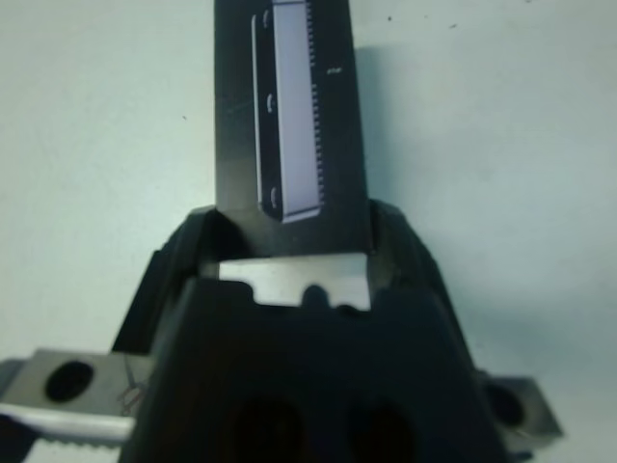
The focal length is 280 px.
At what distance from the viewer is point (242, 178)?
0.106 m

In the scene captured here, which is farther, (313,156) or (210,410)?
(313,156)

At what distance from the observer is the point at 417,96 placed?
5.35 inches

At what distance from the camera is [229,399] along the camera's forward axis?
0.041 meters

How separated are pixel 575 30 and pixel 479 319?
13.7 cm

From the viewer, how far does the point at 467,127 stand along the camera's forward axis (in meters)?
0.129

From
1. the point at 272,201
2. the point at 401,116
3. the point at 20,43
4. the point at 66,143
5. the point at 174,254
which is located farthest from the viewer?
the point at 20,43

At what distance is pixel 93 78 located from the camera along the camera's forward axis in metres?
0.191

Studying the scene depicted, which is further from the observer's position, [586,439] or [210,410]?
[586,439]

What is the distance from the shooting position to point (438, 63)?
135 millimetres

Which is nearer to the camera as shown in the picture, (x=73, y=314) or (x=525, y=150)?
(x=525, y=150)

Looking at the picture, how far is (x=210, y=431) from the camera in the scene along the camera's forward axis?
3.8 cm

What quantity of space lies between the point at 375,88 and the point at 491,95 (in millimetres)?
51

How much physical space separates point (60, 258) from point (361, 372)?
21.0cm

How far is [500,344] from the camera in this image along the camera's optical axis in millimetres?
117

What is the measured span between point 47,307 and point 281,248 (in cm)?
17.7

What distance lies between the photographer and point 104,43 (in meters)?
0.192

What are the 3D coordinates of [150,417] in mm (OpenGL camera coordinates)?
(-19, -25, -39)

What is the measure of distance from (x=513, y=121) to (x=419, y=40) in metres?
0.058

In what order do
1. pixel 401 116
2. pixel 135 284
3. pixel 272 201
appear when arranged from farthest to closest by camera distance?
pixel 135 284
pixel 401 116
pixel 272 201

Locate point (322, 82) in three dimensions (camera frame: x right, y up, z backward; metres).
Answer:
(0.011, 0.055, -0.103)

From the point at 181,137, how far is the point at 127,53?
77 mm

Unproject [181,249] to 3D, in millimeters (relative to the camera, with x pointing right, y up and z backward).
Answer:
(-32, -5, -83)
